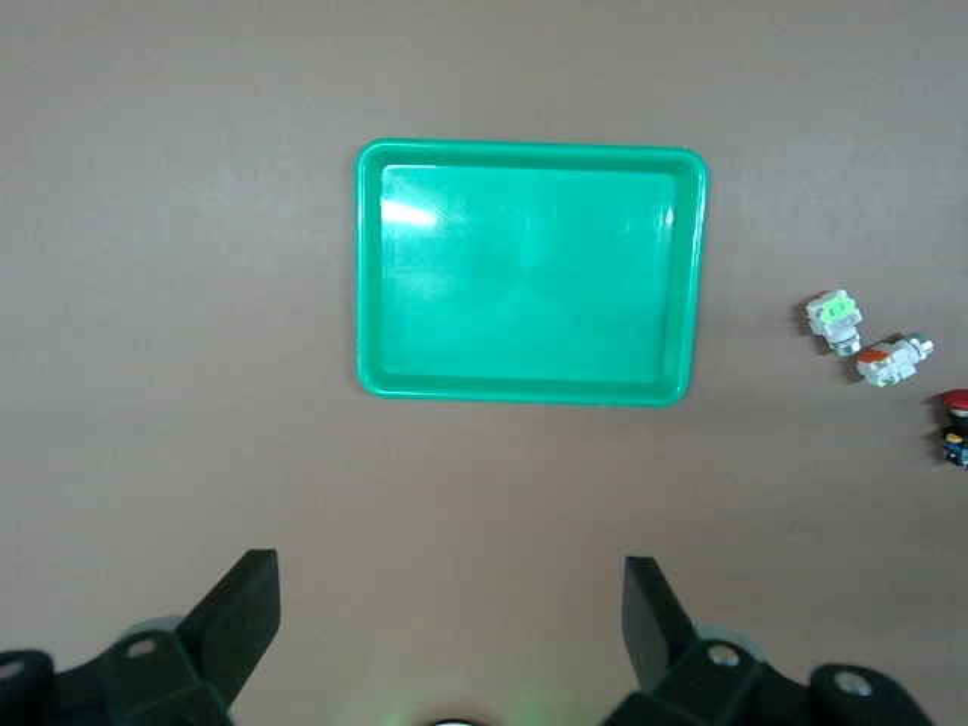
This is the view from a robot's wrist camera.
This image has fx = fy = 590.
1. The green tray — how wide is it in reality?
33.4 centimeters
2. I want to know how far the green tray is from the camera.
The camera is 59.9 centimeters from the green tray.
